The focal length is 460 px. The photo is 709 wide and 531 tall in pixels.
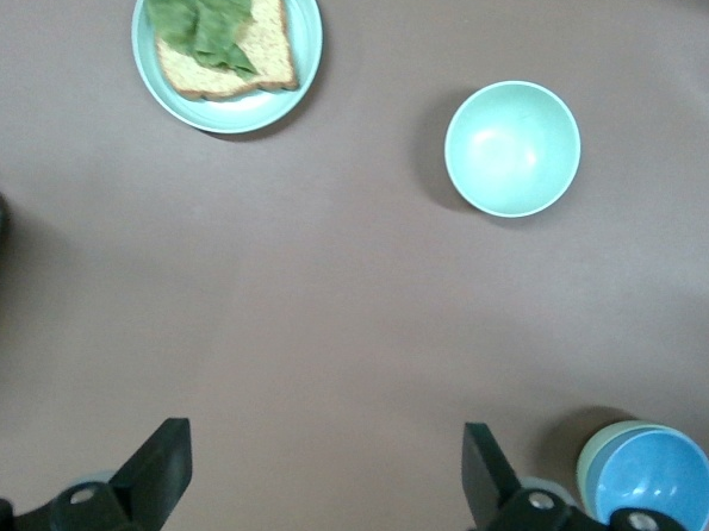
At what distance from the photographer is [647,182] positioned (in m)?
0.516

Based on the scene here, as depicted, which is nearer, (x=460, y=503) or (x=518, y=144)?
(x=518, y=144)

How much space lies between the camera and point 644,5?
502mm

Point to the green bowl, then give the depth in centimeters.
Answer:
(592, 453), 48.6 centimeters

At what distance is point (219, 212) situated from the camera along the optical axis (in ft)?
1.721

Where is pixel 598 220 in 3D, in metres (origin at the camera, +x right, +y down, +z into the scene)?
(0.277, -0.051, 0.520)

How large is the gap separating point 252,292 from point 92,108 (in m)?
0.272

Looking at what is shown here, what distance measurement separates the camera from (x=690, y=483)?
0.494m

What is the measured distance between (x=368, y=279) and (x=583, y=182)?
265 millimetres

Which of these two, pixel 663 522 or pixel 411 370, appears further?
pixel 411 370

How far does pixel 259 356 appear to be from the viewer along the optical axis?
0.536m

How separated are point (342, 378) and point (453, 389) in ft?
0.427

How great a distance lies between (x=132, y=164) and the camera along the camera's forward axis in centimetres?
52.2

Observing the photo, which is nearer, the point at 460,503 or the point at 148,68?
the point at 148,68

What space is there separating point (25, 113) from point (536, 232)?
59.1 cm

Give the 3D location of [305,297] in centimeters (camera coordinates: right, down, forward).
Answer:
(-5.6, 3.6, 53.0)

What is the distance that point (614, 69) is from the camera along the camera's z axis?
0.507 m

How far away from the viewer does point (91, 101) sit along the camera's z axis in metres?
0.517
